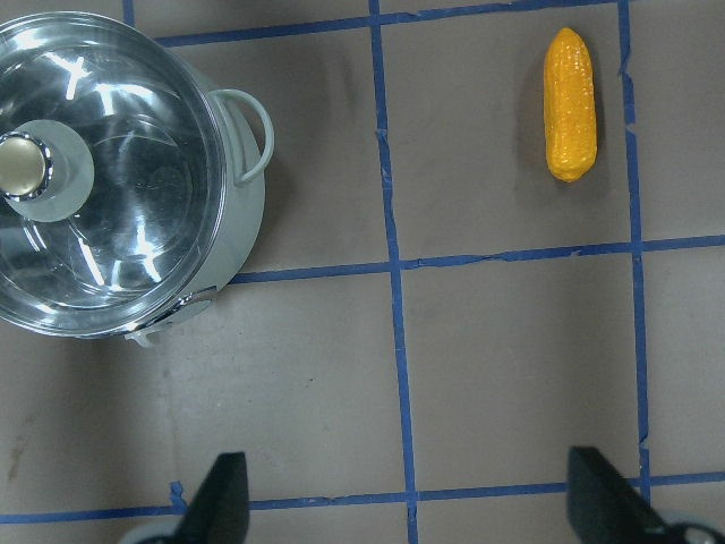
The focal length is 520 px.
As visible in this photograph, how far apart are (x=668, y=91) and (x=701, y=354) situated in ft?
0.846

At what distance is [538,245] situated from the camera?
0.513m

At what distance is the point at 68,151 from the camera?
1.159ft

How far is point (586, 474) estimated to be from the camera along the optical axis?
134mm

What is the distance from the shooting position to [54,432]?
0.546 meters

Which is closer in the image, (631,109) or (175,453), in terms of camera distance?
(631,109)

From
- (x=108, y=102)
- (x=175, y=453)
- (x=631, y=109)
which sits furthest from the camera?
(x=175, y=453)

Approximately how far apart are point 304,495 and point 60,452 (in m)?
0.261

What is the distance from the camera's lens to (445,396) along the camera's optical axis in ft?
1.730

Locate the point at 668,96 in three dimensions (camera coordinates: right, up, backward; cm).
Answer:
(28.6, 16.4, -49.8)

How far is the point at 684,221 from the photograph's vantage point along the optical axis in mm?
506

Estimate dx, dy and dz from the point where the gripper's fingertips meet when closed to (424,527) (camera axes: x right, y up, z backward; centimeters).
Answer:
(4.6, -20.6, -37.8)

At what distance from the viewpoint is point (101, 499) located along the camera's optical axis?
55.0 cm

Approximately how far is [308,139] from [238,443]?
31.7 cm

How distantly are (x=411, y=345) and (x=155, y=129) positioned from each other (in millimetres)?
318

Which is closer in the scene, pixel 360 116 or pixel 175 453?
pixel 360 116

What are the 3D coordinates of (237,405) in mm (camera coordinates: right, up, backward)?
(-135, -140, -537)

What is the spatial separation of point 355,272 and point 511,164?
0.607ft

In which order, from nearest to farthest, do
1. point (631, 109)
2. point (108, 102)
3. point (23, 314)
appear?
point (23, 314), point (108, 102), point (631, 109)

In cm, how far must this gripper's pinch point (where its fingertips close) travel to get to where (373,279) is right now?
36.5

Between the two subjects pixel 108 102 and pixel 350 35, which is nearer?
pixel 108 102

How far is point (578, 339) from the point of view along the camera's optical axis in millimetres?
518

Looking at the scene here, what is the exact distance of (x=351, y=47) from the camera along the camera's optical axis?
0.505m

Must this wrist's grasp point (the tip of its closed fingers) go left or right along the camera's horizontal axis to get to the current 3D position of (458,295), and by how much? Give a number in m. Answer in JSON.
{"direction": "right", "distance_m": 0.077}

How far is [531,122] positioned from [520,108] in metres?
0.018

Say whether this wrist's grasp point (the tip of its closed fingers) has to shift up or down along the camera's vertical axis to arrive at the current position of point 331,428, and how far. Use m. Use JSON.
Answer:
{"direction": "down", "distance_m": 0.104}

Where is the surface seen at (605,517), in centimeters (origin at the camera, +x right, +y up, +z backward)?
(5.6, -5.9, -12.3)
